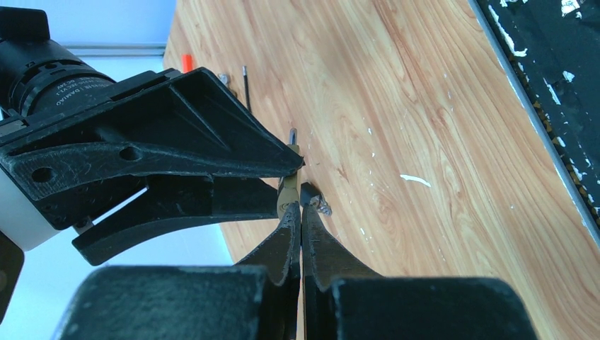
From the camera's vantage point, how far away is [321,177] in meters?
0.415

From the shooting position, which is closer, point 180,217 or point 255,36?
point 180,217

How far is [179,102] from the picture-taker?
16.0 centimetres

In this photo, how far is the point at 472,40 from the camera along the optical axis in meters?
0.234

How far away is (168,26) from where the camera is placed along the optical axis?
2.592ft

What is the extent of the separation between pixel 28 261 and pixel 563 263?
0.821 metres

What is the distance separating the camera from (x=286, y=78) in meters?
0.423

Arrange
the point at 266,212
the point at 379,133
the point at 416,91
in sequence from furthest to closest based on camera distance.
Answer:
1. the point at 379,133
2. the point at 416,91
3. the point at 266,212

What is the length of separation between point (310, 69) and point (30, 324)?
683 mm

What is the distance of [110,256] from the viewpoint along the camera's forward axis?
174 millimetres

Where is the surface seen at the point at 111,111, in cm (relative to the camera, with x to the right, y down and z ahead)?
(-9.1, -2.9, 14.2)

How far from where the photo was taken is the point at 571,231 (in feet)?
0.699

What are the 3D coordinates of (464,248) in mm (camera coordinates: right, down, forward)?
(145, 69, 278)

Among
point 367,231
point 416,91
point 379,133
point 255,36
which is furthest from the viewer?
point 255,36

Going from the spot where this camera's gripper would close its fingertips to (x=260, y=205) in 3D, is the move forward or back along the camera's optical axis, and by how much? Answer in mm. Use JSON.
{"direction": "forward", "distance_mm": 38}

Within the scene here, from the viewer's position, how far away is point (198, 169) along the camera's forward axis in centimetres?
14.9

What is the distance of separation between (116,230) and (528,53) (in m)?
0.286

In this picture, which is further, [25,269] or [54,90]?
[25,269]

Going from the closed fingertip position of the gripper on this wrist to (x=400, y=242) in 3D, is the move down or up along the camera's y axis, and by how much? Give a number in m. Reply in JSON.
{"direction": "down", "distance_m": 0.059}

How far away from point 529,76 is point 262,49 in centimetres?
34.6

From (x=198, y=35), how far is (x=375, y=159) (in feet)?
1.587

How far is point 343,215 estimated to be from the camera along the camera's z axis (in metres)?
0.398

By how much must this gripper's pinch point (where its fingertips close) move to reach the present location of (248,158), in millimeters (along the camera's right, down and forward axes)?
(-27, -25, 5)

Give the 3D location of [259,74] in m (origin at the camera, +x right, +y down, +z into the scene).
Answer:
(-0.072, -0.155, 0.476)

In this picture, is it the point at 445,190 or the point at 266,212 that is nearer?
the point at 266,212

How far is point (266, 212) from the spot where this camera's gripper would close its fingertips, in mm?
43

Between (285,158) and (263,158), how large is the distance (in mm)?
11
